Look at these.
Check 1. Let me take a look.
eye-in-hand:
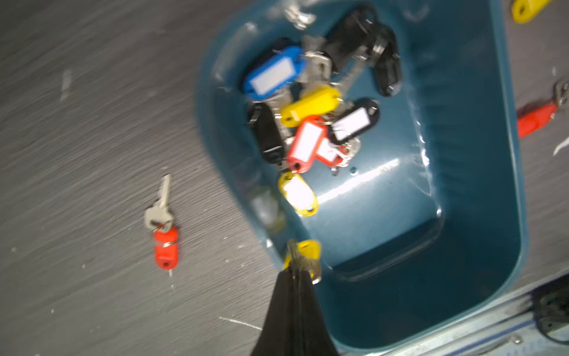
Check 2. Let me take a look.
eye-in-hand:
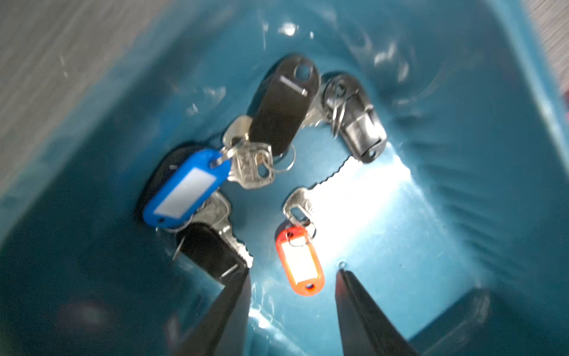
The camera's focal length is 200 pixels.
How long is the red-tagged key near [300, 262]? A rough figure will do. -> 5cm
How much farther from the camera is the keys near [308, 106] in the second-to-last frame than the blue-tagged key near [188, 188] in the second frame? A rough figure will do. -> 6cm
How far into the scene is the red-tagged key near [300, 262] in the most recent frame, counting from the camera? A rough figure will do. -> 12cm
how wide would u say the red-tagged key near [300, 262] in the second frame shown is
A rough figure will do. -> 2cm
